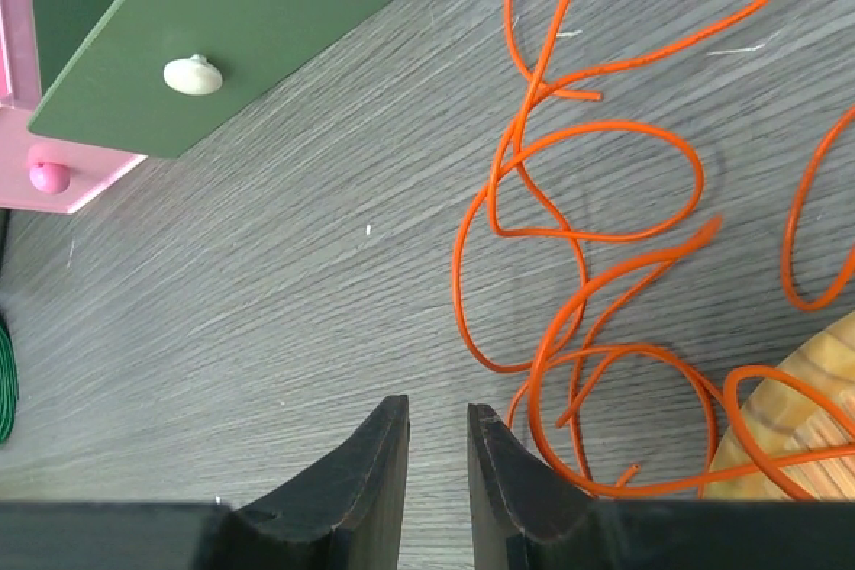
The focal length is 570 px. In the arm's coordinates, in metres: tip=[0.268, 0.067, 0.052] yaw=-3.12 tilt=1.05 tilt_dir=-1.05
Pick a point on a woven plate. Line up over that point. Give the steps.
Woven plate: pixel (854, 361)
Where the gripper would land: (513, 404)
Gap right in the image: about 0.088 m
Gap up in the image: about 0.016 m
Image right, in the arm's axes = (cos(yaw), sin(yaw)) = (cos(-3.12), sin(-3.12)) = (-1.000, -0.022)
Image up, in the arm's axes = (-sin(yaw), cos(yaw)) = (0.022, -1.000)
Move = gap right * image right + gap up * image up = 0.088 * (-1.000, -0.022) + 0.016 * (0.022, -1.000) = (-0.088, -0.018) m
New position = tip + move = (0.268, 0.067) + (-0.088, -0.018) = (0.180, 0.049) m
Length of the move = sqrt((-0.088)^2 + (-0.018)^2) = 0.090 m
Lined up to begin with (within 0.02 m)? 0.090 >= 0.02, so no
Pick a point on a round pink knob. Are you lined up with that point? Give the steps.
Round pink knob: pixel (48, 177)
Where the gripper would land: (513, 404)
Gap right in the image: about -0.281 m
Gap up in the image: about 0.110 m
Image right, in the arm's axes = (cos(yaw), sin(yaw)) = (cos(-3.12), sin(-3.12)) = (-1.000, -0.022)
Image up, in the arm's axes = (-sin(yaw), cos(yaw)) = (0.022, -1.000)
Move = gap right * image right + gap up * image up = -0.281 * (-1.000, -0.022) + 0.110 * (0.022, -1.000) = (0.283, -0.104) m
New position = tip + move = (0.268, 0.067) + (0.283, -0.104) = (0.551, -0.037) m
Length of the move = sqrt(0.283^2 + (-0.104)^2) = 0.302 m
Lined up (within 0.02 m)? 0.302 >= 0.02, so no
